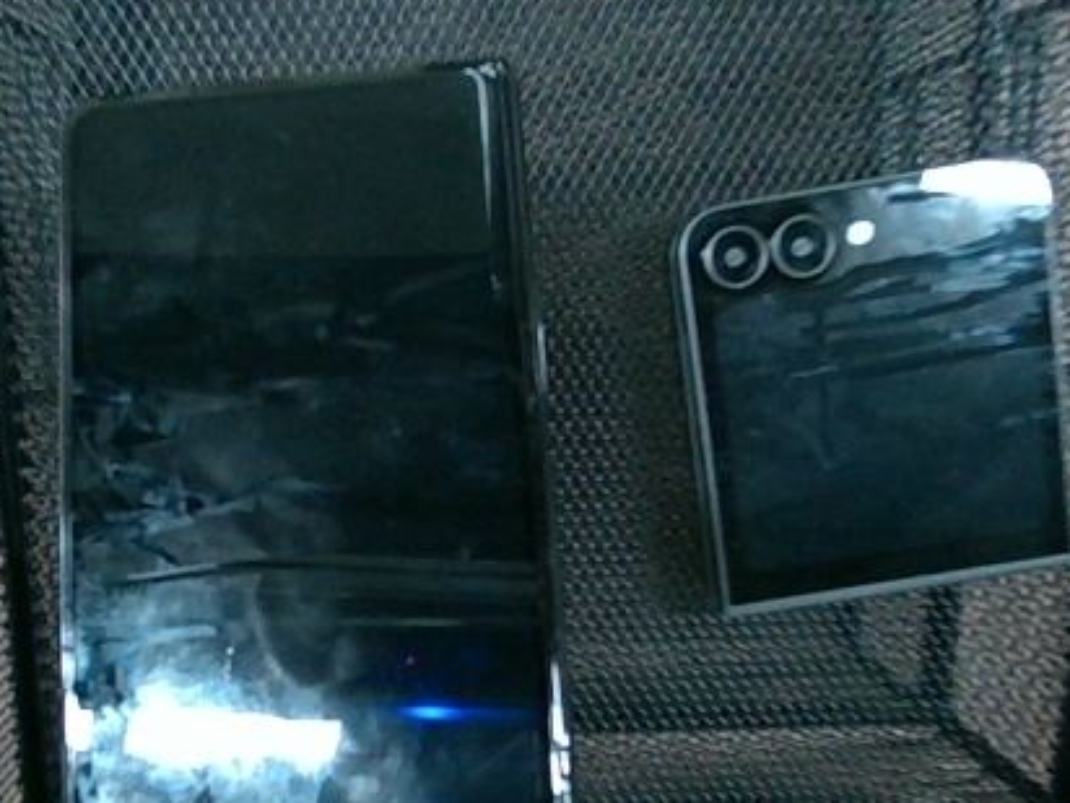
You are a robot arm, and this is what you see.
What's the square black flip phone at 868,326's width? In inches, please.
Approximately 2.9 in
